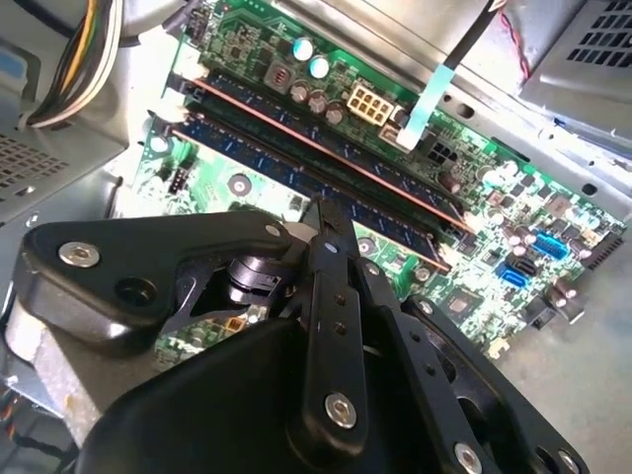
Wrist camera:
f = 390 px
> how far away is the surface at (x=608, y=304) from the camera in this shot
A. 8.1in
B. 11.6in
A. 8.1in
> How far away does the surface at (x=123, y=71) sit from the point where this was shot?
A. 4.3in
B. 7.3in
B. 7.3in
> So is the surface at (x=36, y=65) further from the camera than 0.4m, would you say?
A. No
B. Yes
A. No
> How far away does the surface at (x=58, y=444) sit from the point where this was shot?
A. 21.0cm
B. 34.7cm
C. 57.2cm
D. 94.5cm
A. 21.0cm
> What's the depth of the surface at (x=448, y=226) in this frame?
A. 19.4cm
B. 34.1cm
A. 19.4cm
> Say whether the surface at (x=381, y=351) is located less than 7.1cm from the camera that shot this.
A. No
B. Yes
A. No
